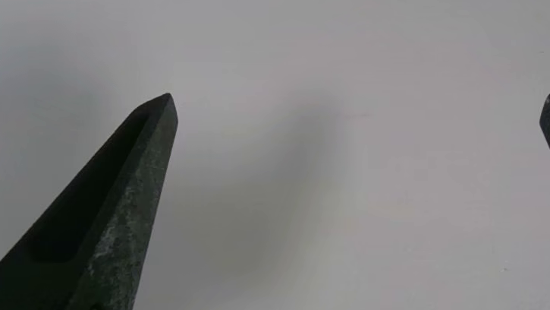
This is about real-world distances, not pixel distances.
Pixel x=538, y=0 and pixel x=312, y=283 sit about 7.3 inches from each other.
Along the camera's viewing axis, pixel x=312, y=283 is 8.6 inches out.
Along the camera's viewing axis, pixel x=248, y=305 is 8.6 inches out.
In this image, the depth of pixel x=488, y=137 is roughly 9.0 inches.
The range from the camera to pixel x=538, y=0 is 9.6 inches.
